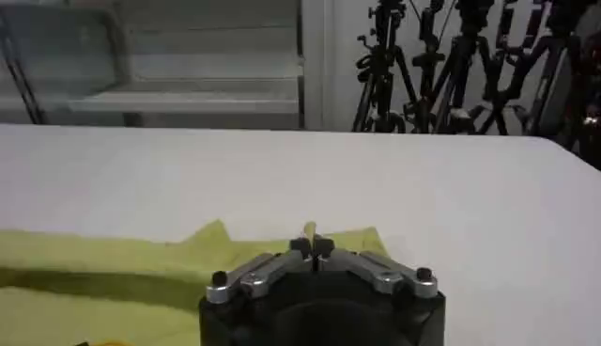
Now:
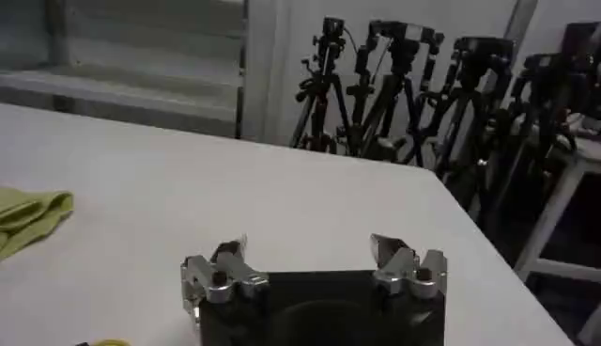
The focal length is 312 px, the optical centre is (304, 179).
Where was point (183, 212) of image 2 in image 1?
[285, 221]
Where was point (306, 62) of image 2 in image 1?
[363, 38]
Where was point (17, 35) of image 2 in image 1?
[90, 62]
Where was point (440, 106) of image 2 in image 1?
[524, 62]
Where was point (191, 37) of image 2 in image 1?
[240, 33]
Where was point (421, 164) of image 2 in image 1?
[504, 131]
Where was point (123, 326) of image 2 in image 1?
out of view
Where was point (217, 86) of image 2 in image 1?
[271, 79]
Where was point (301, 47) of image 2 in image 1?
[352, 24]
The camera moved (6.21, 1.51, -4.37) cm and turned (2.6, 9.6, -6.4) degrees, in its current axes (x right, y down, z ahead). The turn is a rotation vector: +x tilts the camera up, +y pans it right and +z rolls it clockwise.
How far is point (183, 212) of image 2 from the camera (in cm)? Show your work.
Match in image 1: (285, 221)
Lens distortion: small
Without the rotation = (285, 221) rotated by (-2.6, -9.6, 6.4) degrees = (226, 231)
Shift in x = 226 − 183 = 43 px
Pixels from centre = 226 − 304 = -78 px
Depth = (focal length × move right − pixels from centre × move ahead) / shift = (312 × 6.21 − (-78) × (-4.37)) / 43 = (1937.52 − 340.86) / 43 = 1596.66 / 43 = 37.1 cm
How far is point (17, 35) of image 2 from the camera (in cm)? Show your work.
Match in image 1: (90, 62)
Lens distortion: small
Without the rotation = (90, 62) rotated by (-2.6, -9.6, 6.4) degrees = (24, 34)
Shift in x = 24 − 17 = 7 px, too small to triangulate
Depth ≈ 117.1 cm
